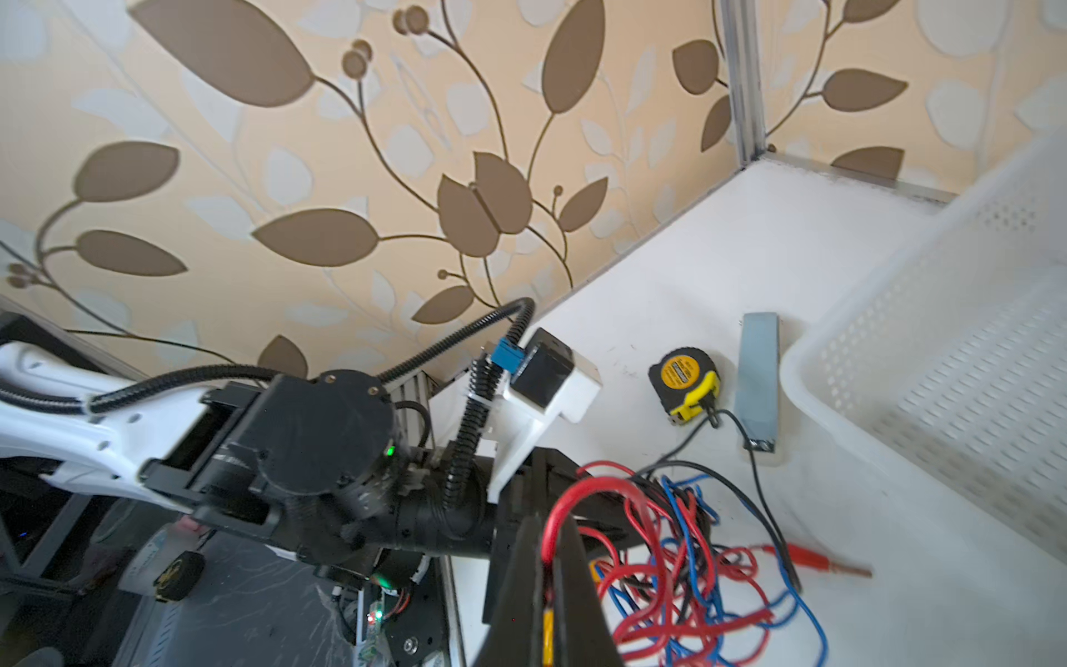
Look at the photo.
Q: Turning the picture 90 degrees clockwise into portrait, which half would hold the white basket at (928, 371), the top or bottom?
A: bottom
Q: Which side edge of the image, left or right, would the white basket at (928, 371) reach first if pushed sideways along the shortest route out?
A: right
